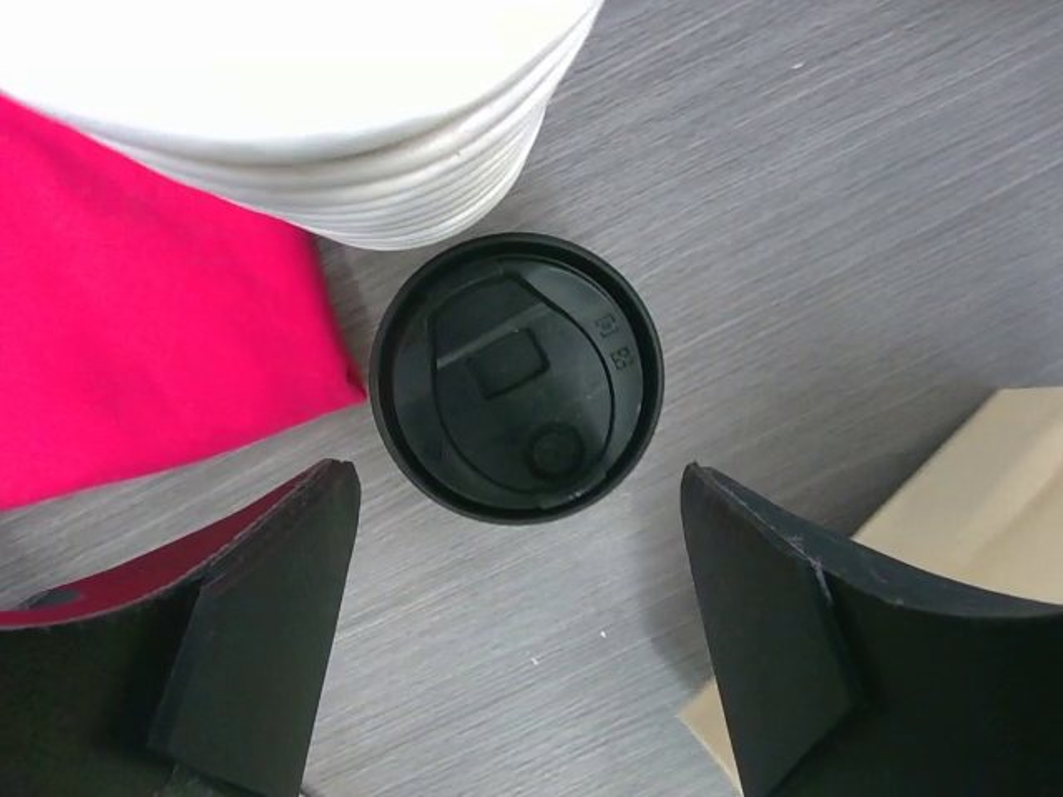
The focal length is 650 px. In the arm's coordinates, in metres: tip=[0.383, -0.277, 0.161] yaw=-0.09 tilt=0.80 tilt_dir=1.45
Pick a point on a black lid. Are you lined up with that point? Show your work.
Black lid: pixel (519, 366)
Where the gripper would land, going straight down: (514, 455)
Gap right in the picture ≈ 0.001 m
Gap up in the picture ≈ 0.026 m
Picture right, in the arm's axes = (cos(yaw), sin(yaw)) = (cos(-0.09), sin(-0.09)) = (0.996, -0.090)
Picture up, in the arm's axes = (-sin(yaw), cos(yaw)) = (0.090, 0.996)
Move = gap right × picture right + gap up × picture up = 0.001 × (0.996, -0.090) + 0.026 × (0.090, 0.996) = (0.003, 0.026) m
Goal = tip + move = (0.383, -0.277) + (0.003, 0.026) = (0.386, -0.251) m
Length of the move = √(0.003² + 0.026²) = 0.026 m
Lined up (within 0.02 m)? 0.026 ≥ 0.02, so no
